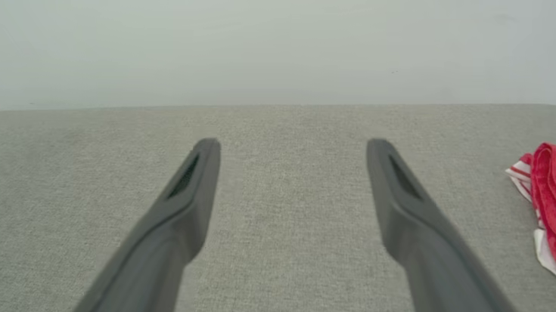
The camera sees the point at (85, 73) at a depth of 28.8in.
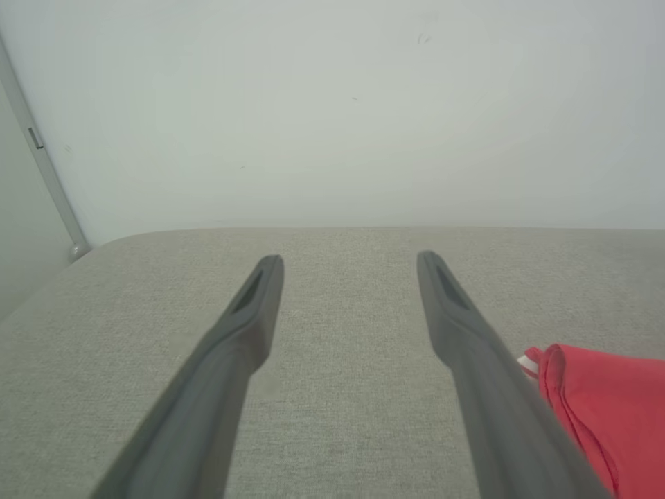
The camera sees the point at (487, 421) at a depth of 2.3in.
